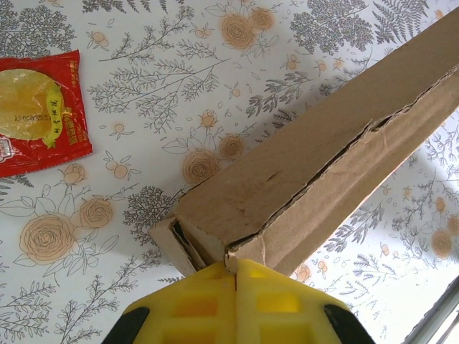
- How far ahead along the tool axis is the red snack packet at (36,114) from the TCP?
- The forward offset of the red snack packet at (36,114) from the gripper's fingertips along the tool axis is 161 mm.
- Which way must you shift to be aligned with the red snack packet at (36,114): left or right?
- Relative to my fingers, the red snack packet at (36,114) is on my left.
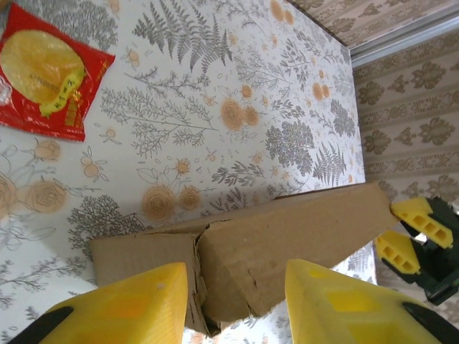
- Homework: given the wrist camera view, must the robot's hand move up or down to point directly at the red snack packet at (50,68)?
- Seen from the hand camera, aiming at the red snack packet at (50,68) calls for a shift up.
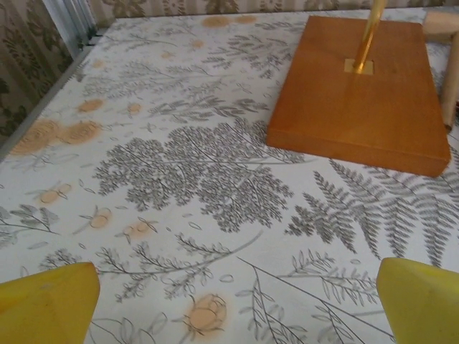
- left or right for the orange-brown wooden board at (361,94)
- Compared with the jaws, the orange-brown wooden board at (361,94) is off to the right.
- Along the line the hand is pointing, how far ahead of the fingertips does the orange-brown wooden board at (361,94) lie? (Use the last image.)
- The orange-brown wooden board at (361,94) lies ahead of the gripper tips, along the gripper axis, by 161 mm.
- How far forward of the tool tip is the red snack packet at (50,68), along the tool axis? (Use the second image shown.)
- The forward offset of the red snack packet at (50,68) from the gripper's fingertips along the tool axis is 178 mm.
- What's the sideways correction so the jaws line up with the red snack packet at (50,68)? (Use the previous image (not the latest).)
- The off-center distance of the red snack packet at (50,68) from the gripper centerline is 155 mm to the left.
